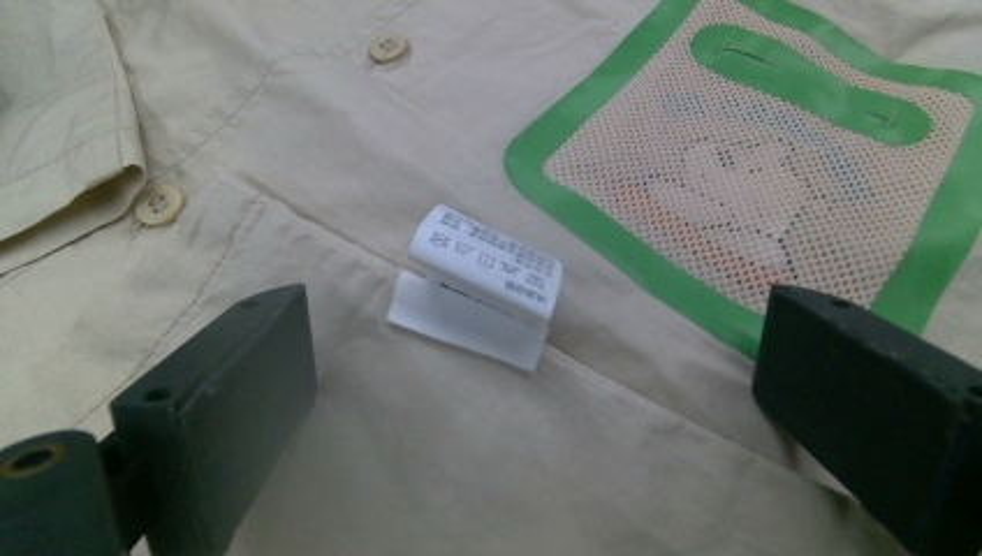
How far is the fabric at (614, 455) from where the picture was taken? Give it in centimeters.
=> 8.7 cm.
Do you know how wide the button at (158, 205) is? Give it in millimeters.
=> Maybe 11 mm.
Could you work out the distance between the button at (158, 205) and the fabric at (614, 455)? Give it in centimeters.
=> I'd say 11.1 cm.
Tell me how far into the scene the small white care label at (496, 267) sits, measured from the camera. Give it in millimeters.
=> 85 mm from the camera.
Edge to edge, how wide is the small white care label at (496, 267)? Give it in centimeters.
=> It measures about 2.2 cm.
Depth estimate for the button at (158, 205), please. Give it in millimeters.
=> The depth is 113 mm.
